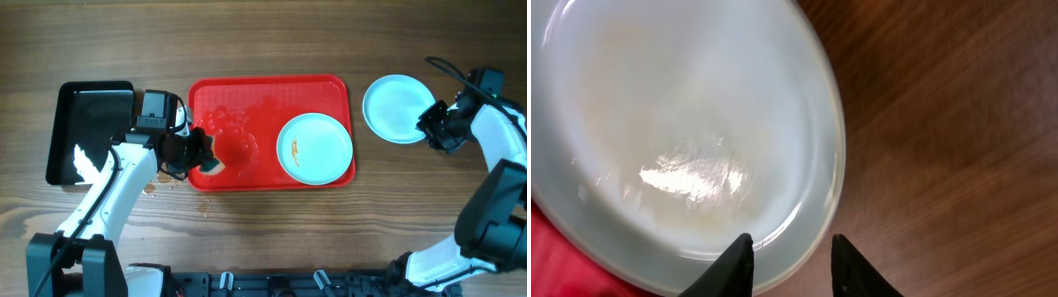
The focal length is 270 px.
1. How far off is the plate at (x=680, y=124) from whoever took this picture, in m? Leave out the unit.
0.141
2. What is the depth value of the spot at pixel (x=894, y=105), in m? Leave out the unit.
0.118
3. Looking at this photo, what's the depth of the spot at pixel (x=575, y=240), in m? Leave out the unit.
0.166
4. How far is the plate at (x=680, y=124) from the spot at pixel (x=781, y=14), in m? Leave out the unit.
0.076
